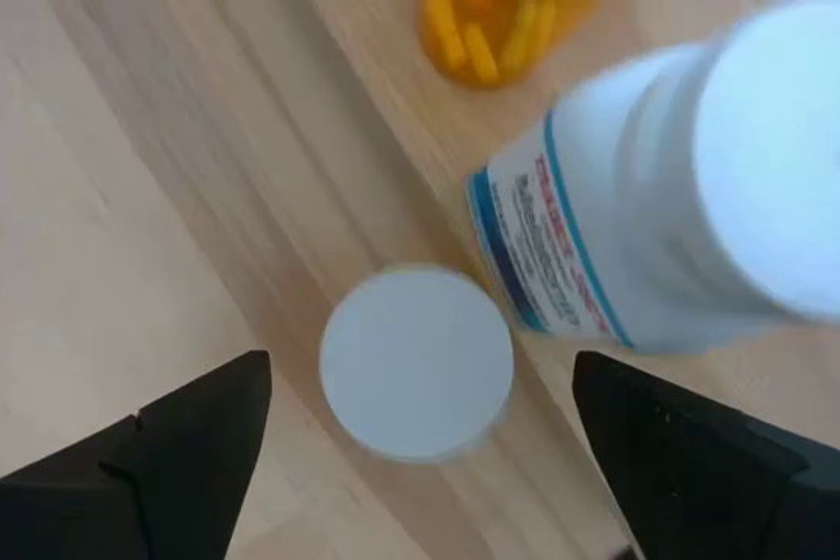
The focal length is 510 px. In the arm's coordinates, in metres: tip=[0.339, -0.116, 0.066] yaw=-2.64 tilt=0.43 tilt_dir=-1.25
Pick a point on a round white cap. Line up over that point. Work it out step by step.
Round white cap: at (417, 343)
Where the gripper would land: (426, 366)
Error right in the image ≈ -0.002 m
Error up in the image ≈ 0.006 m
Image right, in the arm's axes = (cos(yaw), sin(yaw)) = (cos(-2.64), sin(-2.64)) = (-0.877, -0.481)
Image up, in the arm's axes = (-sin(yaw), cos(yaw)) = (0.481, -0.877)
Move = error right × image right + error up × image up = -0.002 × (-0.877, -0.481) + 0.006 × (0.481, -0.877) = (0.005, -0.004) m
New position = tip + move = (0.339, -0.116) + (0.005, -0.004) = (0.344, -0.120) m
Length of the move = √(0.005² + (-0.004)²) = 0.006 m
Lined up already (within 0.02 m)? 0.006 < 0.02, so yes
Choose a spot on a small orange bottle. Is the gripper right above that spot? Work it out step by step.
Small orange bottle: at (489, 38)
Where the gripper would land: (426, 366)
Error right in the image ≈ 0.019 m
Error up in the image ≈ 0.085 m
Image right, in the arm's axes = (cos(yaw), sin(yaw)) = (cos(-2.64), sin(-2.64)) = (-0.877, -0.481)
Image up, in the arm's axes = (-sin(yaw), cos(yaw)) = (0.481, -0.877)
Move = error right × image right + error up × image up = 0.019 × (-0.877, -0.481) + 0.085 × (0.481, -0.877) = (0.024, -0.084) m
New position = tip + move = (0.339, -0.116) + (0.024, -0.084) = (0.363, -0.200) m
Length of the move = √(0.024² + (-0.084)²) = 0.087 m
Lined up (within 0.02 m)? 0.087 ≥ 0.02, so no
